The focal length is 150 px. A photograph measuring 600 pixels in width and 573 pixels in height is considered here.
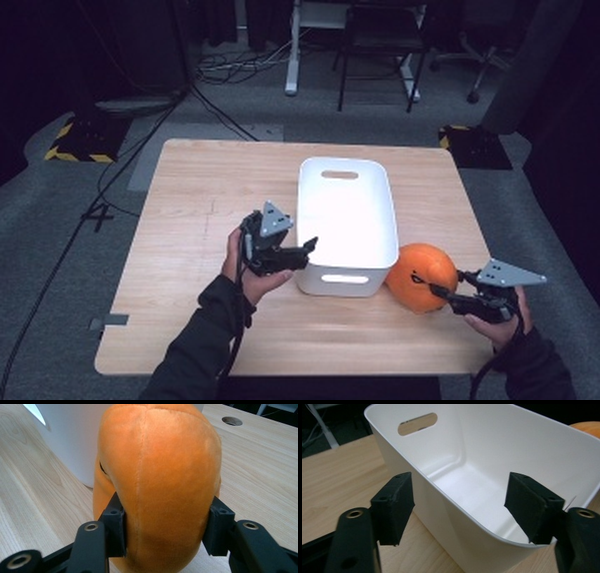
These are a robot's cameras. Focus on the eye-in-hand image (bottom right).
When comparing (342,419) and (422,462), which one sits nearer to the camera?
(422,462)

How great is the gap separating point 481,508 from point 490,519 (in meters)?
0.03

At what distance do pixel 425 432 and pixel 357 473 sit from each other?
0.585ft

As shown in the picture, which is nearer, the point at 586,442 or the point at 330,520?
the point at 586,442

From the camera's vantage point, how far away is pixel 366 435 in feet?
5.14

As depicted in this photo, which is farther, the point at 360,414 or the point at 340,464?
the point at 360,414

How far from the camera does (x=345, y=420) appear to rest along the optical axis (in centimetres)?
169.9

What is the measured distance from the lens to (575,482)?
0.692ft

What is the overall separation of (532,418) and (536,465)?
7.5cm

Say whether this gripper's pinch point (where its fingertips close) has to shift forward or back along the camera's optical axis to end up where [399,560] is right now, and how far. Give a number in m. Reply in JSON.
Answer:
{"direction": "forward", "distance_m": 0.104}

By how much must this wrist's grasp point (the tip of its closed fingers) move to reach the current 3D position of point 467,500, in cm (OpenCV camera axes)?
(2.2, 1.6, 18.0)

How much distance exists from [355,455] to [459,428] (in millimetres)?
264

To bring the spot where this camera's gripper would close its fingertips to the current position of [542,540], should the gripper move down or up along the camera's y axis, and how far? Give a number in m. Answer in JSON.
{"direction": "down", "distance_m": 0.020}

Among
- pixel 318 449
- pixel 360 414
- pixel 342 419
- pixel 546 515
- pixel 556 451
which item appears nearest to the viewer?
pixel 546 515

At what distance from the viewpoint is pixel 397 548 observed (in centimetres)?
22.8

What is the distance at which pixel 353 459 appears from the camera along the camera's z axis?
0.36 meters

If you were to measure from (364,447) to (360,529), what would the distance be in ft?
1.33

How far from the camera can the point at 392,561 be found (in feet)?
0.70

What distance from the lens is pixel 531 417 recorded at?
23.5 cm

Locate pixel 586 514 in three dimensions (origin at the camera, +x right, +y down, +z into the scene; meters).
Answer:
(0.063, 0.012, 0.069)

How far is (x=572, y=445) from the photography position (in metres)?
0.21

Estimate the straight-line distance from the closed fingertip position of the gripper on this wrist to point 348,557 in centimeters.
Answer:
7.8

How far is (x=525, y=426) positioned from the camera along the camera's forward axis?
0.804ft

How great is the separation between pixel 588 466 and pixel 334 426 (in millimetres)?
2143

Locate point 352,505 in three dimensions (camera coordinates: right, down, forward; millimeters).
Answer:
(-180, 32, 277)

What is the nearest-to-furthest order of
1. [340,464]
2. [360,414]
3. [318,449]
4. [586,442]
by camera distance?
[586,442] → [340,464] → [318,449] → [360,414]

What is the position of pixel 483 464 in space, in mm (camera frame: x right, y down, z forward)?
(73, -51, 332)
